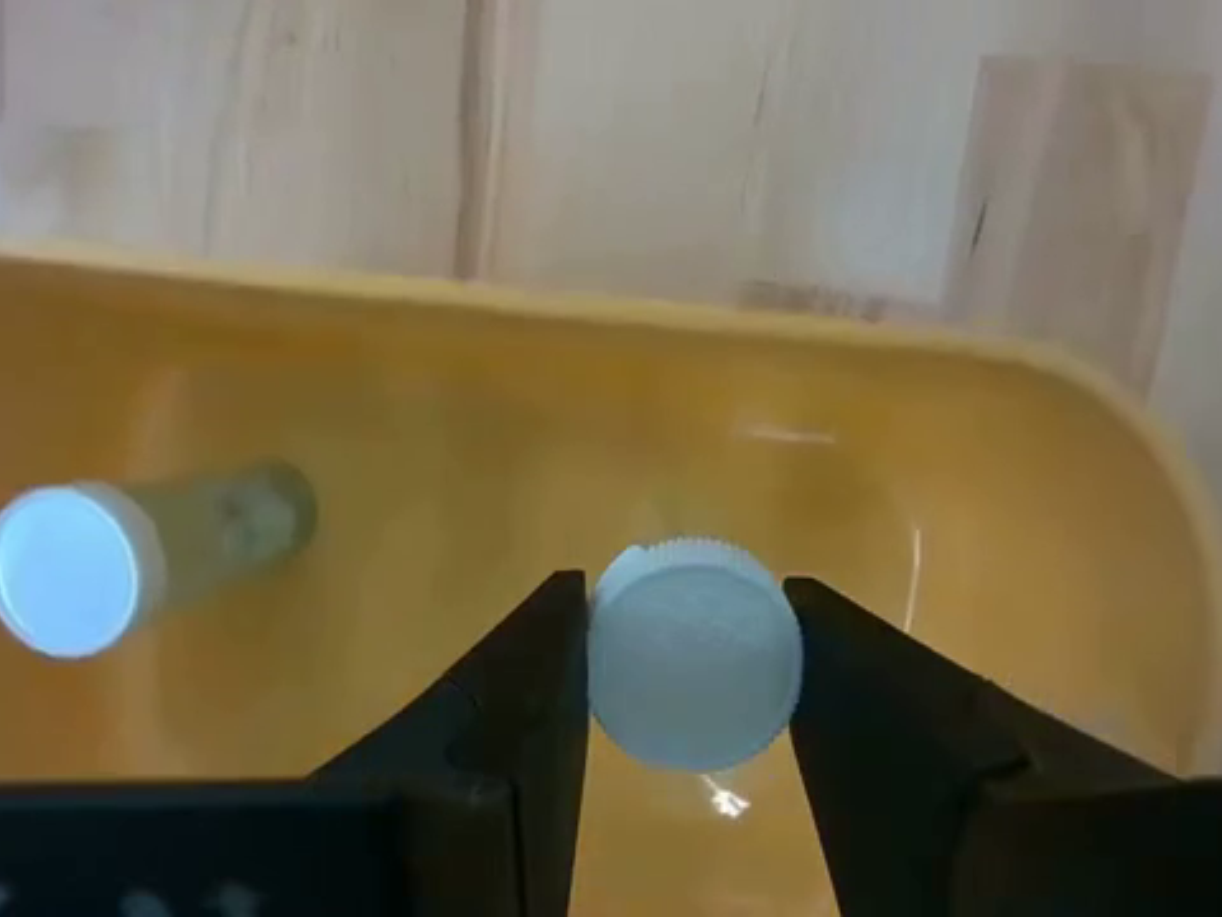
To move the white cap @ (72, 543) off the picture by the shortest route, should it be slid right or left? Left.
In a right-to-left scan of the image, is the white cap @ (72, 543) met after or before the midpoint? After.
